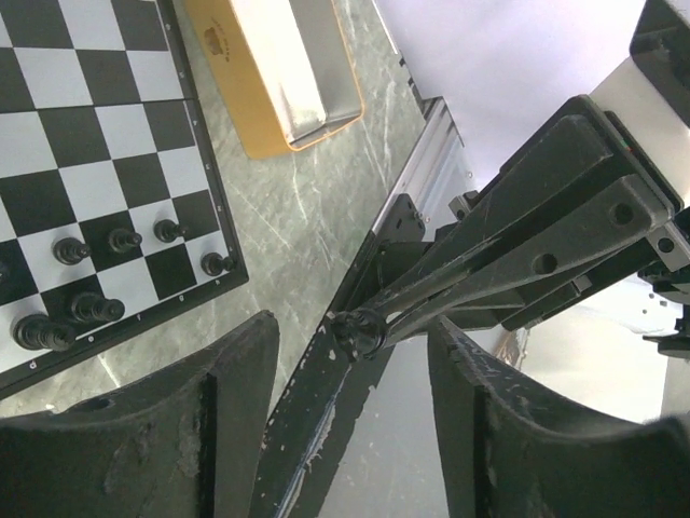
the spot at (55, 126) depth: 27 cm.
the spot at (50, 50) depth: 27 cm.
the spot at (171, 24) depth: 33 cm.
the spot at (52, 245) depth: 27 cm.
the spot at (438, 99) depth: 68 cm.
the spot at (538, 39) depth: 56 cm.
